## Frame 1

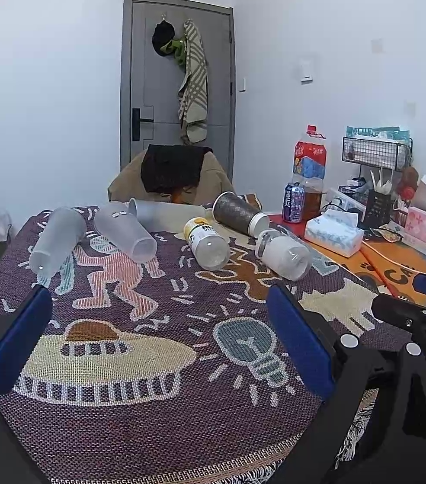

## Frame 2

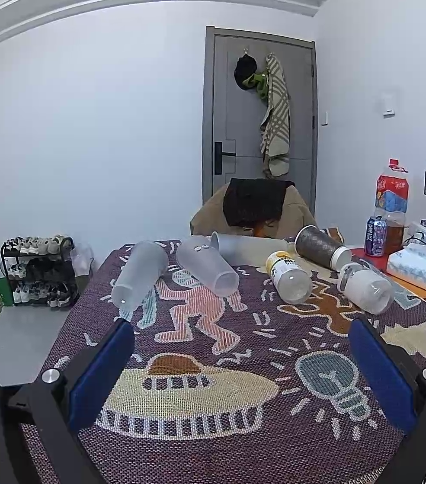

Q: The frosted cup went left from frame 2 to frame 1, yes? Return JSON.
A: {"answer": "yes"}
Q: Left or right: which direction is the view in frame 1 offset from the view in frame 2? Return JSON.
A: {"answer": "right"}
